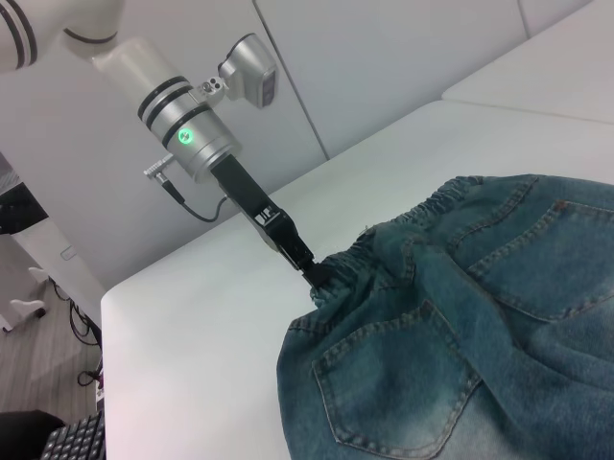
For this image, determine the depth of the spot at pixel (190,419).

Somewhere near 50.7 cm.

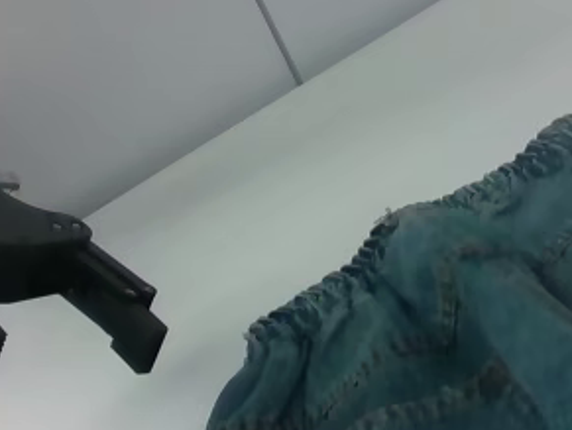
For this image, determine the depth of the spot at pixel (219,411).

Somewhere near 54.8 cm.

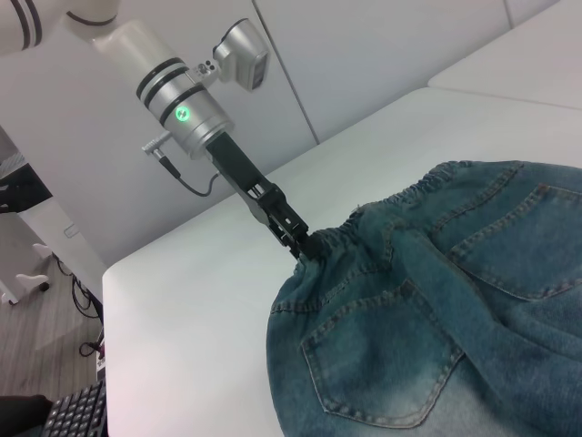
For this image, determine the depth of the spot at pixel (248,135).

Somewhere near 86.3 cm.

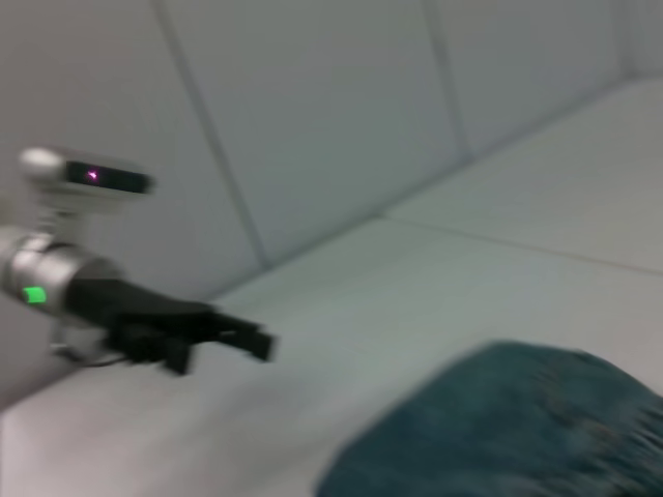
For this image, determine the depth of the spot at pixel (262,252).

Somewhere near 94.1 cm.

